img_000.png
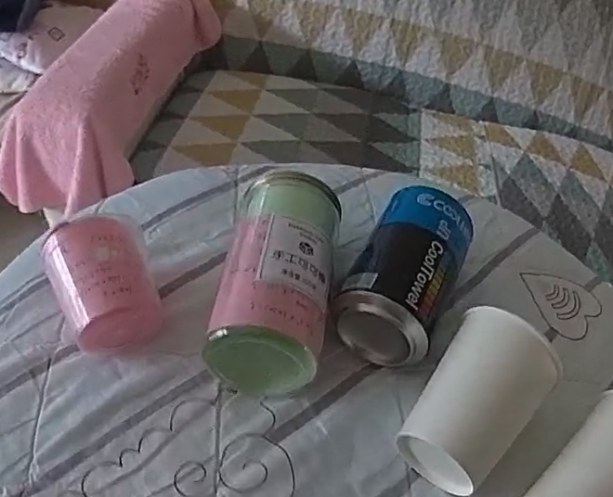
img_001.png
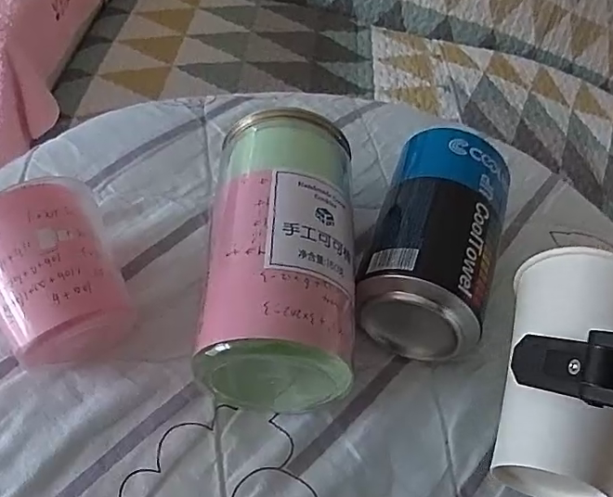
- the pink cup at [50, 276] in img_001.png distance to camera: 22 centimetres
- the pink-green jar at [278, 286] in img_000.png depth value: 31 centimetres
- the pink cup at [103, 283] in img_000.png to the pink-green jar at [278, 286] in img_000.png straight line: 10 centimetres
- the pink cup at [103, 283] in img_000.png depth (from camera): 31 centimetres
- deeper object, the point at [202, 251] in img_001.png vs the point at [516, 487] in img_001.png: the point at [202, 251] in img_001.png
